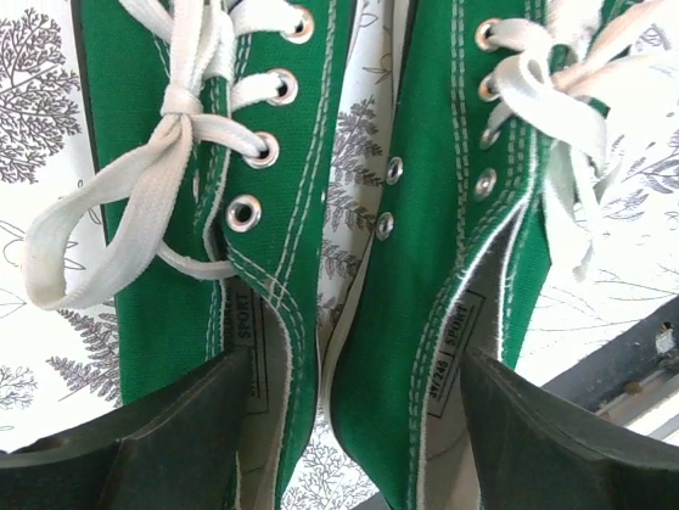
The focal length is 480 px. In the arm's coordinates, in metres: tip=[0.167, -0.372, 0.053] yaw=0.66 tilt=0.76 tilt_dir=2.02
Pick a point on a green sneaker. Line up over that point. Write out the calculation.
Green sneaker: at (223, 185)
Where the gripper would land: (341, 341)
Error right in the image: about -0.037 m
Error up in the image: about 0.050 m
Image right, in the arm's axes = (cos(yaw), sin(yaw)) = (cos(0.66), sin(0.66)) = (0.790, 0.613)
Image up, in the arm's axes = (-sin(yaw), cos(yaw)) = (-0.613, 0.790)
Move = error right * image right + error up * image up = -0.037 * (0.790, 0.613) + 0.050 * (-0.613, 0.790) = (-0.060, 0.017) m
New position = tip + move = (0.167, -0.372) + (-0.060, 0.017) = (0.107, -0.355) m
Length of the move = sqrt((-0.060)^2 + 0.017^2) = 0.062 m
Lined up before the move (within 0.02 m)? 0.062 >= 0.02, so no
